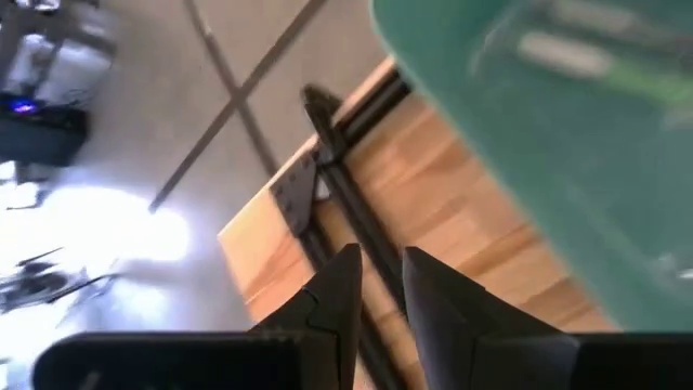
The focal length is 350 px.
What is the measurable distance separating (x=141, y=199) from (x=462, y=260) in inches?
90.91

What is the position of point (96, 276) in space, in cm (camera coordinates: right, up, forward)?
(-170.3, -53.0, 234.0)

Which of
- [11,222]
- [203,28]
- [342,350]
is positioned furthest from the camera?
[11,222]

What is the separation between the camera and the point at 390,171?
0.309 meters

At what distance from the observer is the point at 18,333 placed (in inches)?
109.85

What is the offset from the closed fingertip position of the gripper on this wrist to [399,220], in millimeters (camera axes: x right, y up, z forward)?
(32, 0, 192)

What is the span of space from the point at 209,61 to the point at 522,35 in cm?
193.1

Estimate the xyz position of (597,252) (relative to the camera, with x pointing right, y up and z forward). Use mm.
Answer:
(155, -34, 217)

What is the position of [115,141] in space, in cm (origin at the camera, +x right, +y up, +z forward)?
(-159.4, 38.7, 236.6)

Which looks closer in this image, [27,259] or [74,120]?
[27,259]

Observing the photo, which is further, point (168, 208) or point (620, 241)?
point (168, 208)

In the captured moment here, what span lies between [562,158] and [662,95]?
61 mm

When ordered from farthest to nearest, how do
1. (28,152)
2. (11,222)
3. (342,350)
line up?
1. (11,222)
2. (28,152)
3. (342,350)

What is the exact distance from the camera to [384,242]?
30.2cm

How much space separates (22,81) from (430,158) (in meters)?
3.237

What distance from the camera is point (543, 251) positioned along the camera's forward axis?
0.240 meters

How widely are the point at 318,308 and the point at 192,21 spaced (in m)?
2.343

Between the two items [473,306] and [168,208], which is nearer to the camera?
[473,306]

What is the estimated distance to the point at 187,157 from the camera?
190.1 centimetres

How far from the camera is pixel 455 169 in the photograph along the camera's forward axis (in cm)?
27.7

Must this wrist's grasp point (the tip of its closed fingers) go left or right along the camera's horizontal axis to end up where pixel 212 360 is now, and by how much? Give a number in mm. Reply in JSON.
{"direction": "left", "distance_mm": 24}

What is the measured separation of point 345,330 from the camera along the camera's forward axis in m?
0.070

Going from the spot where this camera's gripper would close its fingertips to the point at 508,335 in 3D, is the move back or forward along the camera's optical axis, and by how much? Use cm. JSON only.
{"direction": "back", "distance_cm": 5.3}

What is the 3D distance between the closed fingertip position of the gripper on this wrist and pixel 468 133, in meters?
0.104

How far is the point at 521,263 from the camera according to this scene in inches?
9.71

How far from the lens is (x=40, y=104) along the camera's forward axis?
2.417 meters

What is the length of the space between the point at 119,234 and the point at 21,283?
60.2 cm
